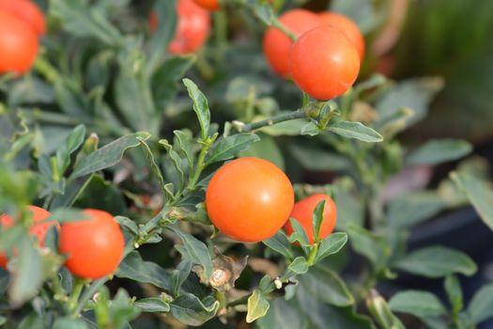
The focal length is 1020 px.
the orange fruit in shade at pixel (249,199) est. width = 1.6 cm
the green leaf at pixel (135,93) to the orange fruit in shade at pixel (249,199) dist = 8.8 cm
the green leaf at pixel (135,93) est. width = 0.9 cm
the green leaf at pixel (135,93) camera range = 25.8 cm
